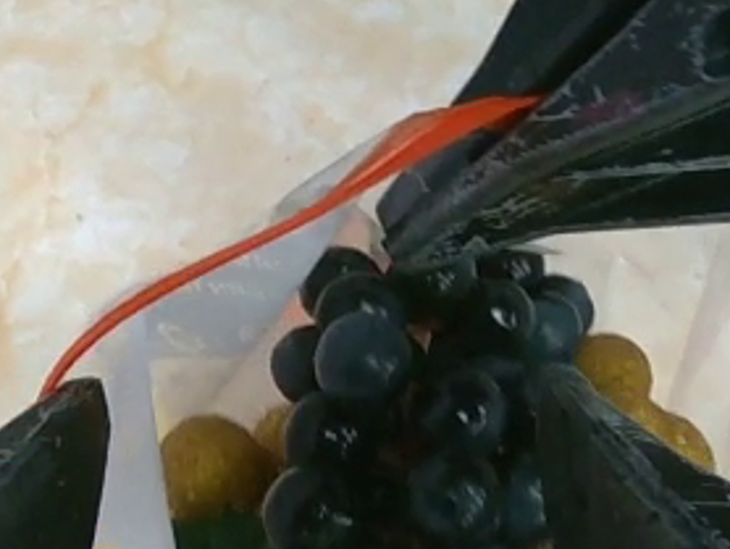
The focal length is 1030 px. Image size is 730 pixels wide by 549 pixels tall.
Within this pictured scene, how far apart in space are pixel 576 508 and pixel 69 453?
6.4 centimetres

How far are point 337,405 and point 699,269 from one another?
0.996 ft

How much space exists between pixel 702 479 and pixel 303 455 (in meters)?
0.096

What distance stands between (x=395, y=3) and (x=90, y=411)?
404 millimetres

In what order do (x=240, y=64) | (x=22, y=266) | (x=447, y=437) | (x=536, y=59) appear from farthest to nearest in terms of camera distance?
1. (x=240, y=64)
2. (x=22, y=266)
3. (x=447, y=437)
4. (x=536, y=59)

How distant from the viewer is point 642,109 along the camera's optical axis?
0.441 ft

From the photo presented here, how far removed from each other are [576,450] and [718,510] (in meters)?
0.034

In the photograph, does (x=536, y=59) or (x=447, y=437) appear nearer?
(x=536, y=59)

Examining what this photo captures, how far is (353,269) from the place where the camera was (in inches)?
8.22

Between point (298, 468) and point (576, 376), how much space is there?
0.204 feet

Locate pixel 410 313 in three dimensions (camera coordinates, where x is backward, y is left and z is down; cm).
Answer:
(-19.8, -0.9, 0.8)

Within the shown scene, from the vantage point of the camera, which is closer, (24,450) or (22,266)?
(24,450)

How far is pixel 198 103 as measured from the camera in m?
0.483

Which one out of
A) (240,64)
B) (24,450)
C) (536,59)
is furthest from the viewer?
(240,64)

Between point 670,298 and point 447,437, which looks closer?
point 447,437

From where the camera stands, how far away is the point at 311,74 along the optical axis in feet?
1.613

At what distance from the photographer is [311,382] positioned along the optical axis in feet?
0.663

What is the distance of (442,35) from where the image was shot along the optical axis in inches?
19.82

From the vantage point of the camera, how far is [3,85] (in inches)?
19.10

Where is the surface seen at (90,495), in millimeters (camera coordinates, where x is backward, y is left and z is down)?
(-140, 38, 30)

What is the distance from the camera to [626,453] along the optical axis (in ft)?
0.375

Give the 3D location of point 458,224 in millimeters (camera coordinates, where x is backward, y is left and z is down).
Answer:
(-169, -15, -8)

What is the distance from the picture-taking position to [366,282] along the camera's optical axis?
19.8 cm
